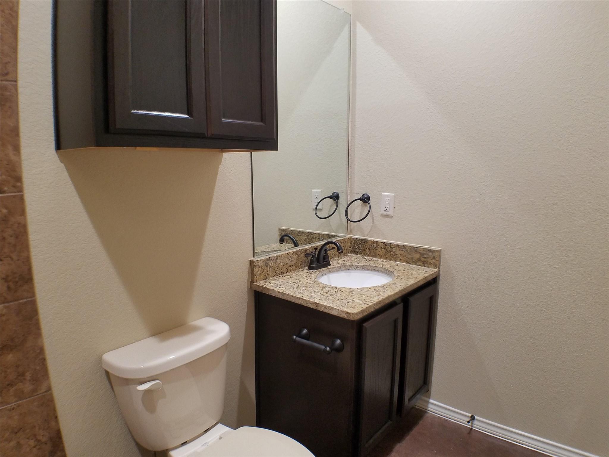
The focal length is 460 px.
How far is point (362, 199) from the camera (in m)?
2.424
